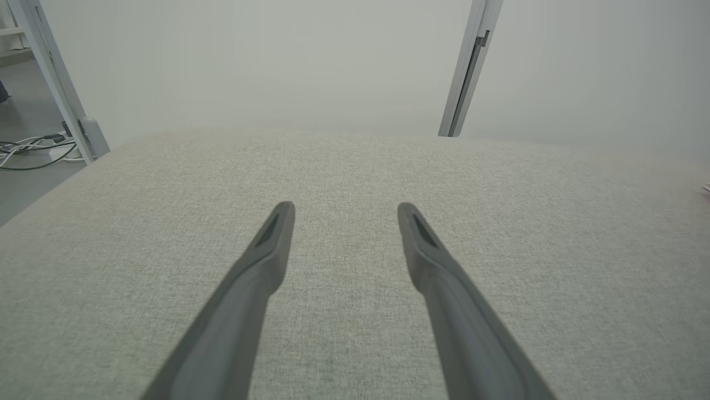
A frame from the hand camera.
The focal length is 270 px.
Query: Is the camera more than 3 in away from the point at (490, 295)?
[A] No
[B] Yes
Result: B
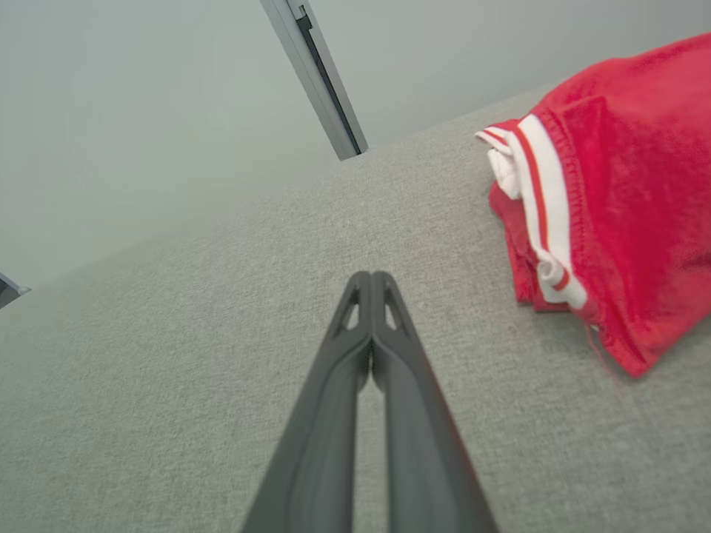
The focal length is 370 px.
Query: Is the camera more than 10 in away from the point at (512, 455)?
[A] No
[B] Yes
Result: A
